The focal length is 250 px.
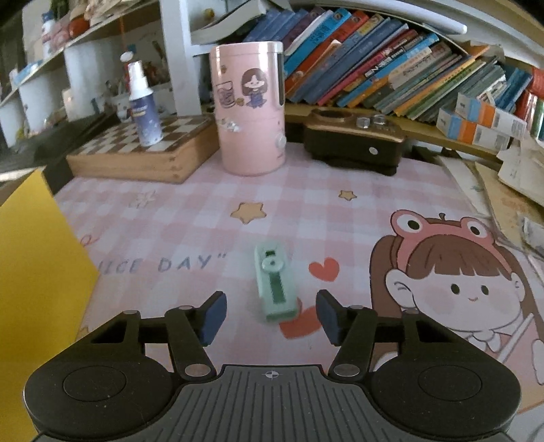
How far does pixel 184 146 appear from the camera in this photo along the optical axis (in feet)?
0.96

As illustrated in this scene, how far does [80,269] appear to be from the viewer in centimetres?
16.9

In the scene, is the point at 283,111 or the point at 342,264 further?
the point at 283,111

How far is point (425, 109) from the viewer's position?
0.35 meters

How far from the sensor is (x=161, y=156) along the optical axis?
28.2 centimetres

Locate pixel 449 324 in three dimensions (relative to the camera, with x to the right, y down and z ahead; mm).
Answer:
(134, 69, 151)

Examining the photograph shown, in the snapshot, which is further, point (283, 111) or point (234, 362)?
point (283, 111)

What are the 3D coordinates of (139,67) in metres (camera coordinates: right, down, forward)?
(-0.166, -0.205, 0.230)

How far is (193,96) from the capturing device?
37.3 centimetres

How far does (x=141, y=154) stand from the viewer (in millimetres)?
286

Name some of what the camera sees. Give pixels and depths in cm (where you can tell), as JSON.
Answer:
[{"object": "yellow box", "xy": [37, 258]}, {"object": "tabletop", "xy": [190, 218], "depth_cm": 25.2}, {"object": "mint-green correction tape", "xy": [275, 284], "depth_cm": 17.3}]

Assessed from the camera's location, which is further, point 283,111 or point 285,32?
point 285,32

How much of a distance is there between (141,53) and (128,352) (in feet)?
2.82

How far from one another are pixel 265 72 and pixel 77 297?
278 mm

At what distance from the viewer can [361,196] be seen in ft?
0.88

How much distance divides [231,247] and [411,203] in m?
0.20

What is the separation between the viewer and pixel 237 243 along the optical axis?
22.3 cm

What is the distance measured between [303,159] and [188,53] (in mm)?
262
